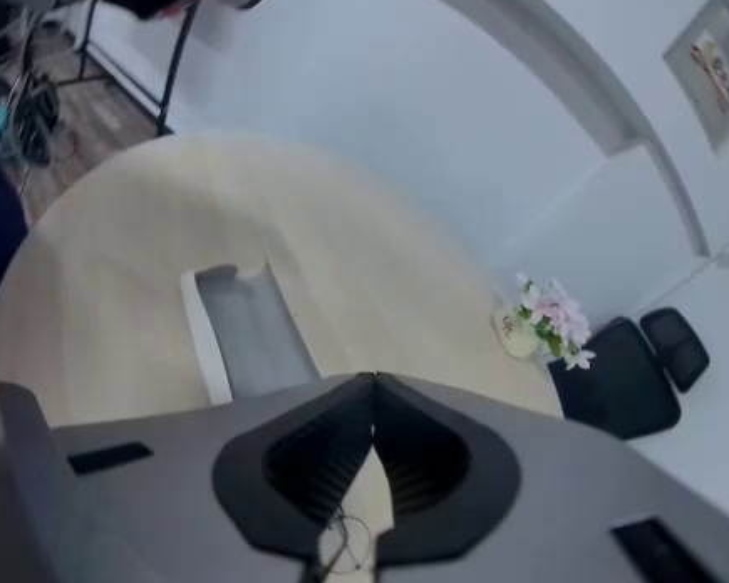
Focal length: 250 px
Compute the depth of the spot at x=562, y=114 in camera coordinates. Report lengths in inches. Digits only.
23.6
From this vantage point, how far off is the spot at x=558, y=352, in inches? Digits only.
17.0
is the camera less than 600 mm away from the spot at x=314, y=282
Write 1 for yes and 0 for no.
1
